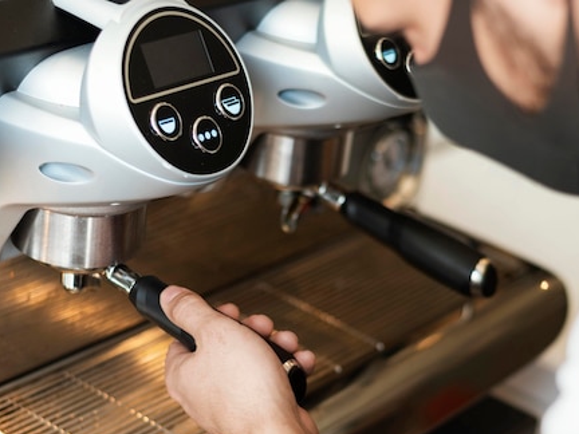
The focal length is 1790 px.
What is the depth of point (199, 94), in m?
1.100
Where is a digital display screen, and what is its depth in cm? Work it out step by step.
Location: (177, 59)
Opposite edges: (145, 63), (208, 54)
Size in pixels = √((208 − 145)² + (63 − 54)²) = 64 px
Actual size ≈ 3.9 cm
Depth = focal length × actual size / size in pixels = 1790 × 3.9 / 64 = 109.1 cm
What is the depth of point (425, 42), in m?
0.957
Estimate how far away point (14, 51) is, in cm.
109.0
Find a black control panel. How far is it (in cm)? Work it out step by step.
Location: (188, 91)
Opposite edges: (154, 11), (220, 170)
Size in pixels = √((220 − 154)² + (170 − 11)²) = 172 px
Actual size ≈ 10.6 cm
Depth = focal length × actual size / size in pixels = 1790 × 10.6 / 172 = 110.3 cm
